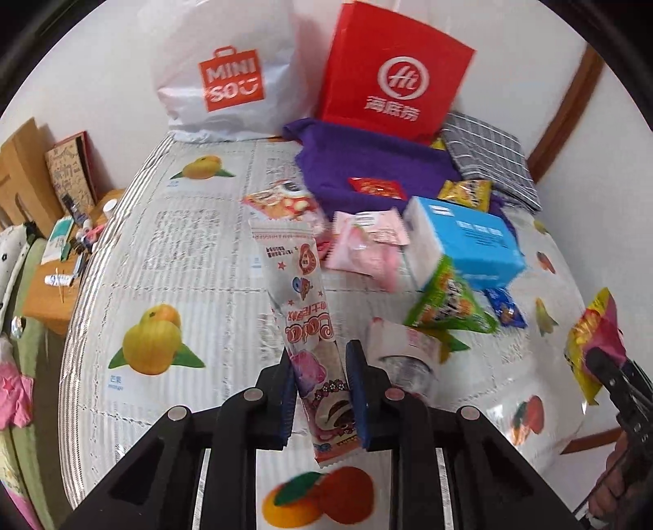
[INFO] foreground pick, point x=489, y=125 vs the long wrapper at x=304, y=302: the long wrapper at x=304, y=302
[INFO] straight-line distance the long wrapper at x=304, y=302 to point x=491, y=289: 0.28m
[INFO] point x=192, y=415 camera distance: 0.07m
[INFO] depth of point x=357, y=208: 0.27m
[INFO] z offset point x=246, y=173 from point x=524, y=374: 0.09m
